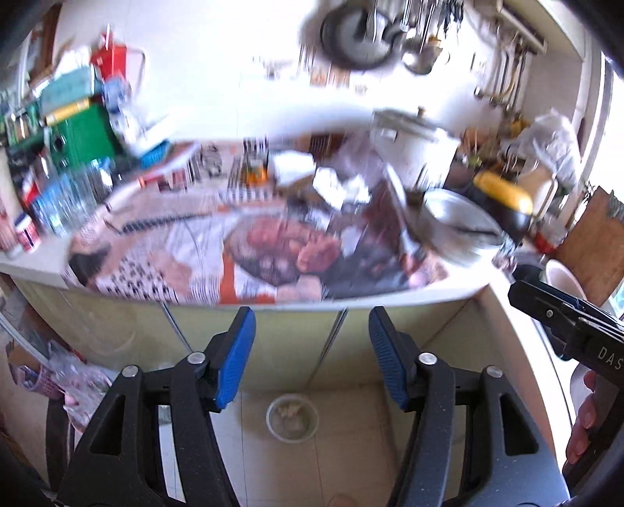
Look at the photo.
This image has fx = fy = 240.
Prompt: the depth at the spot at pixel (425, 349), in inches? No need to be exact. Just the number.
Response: 25

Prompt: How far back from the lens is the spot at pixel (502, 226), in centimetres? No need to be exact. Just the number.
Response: 49

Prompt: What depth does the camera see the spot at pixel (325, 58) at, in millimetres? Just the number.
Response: 536

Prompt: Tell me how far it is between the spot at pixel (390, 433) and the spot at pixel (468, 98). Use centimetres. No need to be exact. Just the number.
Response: 136

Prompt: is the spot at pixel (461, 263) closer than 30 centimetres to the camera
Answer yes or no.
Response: No

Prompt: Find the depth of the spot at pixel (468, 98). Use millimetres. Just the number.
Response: 616

